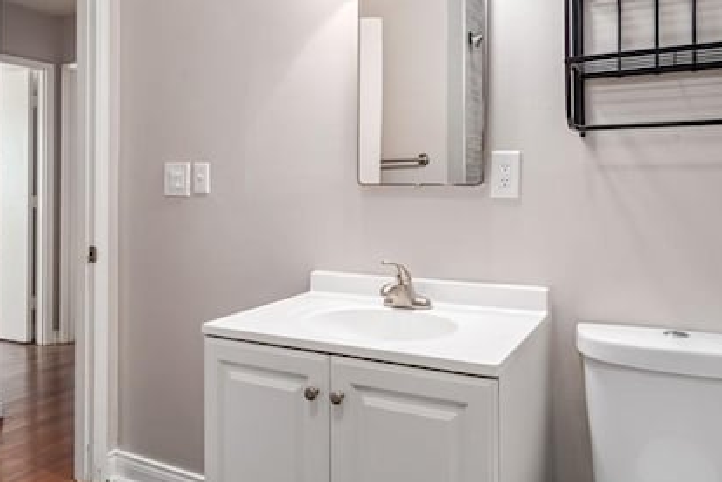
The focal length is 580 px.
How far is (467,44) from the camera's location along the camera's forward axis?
1501 millimetres

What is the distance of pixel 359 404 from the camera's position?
1.26m

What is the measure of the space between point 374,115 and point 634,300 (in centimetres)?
87

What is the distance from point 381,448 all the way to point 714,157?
1.00 m

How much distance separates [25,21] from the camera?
13.7 ft

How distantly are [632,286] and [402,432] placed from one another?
26.3 inches

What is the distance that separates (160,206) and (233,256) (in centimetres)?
38

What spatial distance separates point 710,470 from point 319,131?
1348 millimetres

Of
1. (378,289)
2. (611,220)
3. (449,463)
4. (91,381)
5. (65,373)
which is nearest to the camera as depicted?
(449,463)

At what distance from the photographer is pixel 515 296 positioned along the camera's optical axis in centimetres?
151

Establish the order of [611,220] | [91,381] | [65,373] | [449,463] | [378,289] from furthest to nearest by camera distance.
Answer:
[65,373], [91,381], [378,289], [611,220], [449,463]

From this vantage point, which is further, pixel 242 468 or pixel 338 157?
pixel 338 157

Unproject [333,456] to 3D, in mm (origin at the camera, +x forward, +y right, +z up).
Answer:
(1308, -54, -463)

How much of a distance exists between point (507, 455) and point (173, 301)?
4.70 ft

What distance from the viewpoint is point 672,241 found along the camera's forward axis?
4.38 feet

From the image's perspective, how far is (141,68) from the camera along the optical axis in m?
2.21

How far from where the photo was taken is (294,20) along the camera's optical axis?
72.2 inches

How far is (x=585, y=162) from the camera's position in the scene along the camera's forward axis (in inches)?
55.9

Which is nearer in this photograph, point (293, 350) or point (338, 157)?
point (293, 350)

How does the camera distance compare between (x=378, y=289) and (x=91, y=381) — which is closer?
(x=378, y=289)

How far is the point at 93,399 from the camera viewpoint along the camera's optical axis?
2299 millimetres

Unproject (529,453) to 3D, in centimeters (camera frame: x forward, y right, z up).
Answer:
(131, 38, -48)

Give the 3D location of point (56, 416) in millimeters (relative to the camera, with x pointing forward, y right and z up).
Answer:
(3100, -1466, -848)
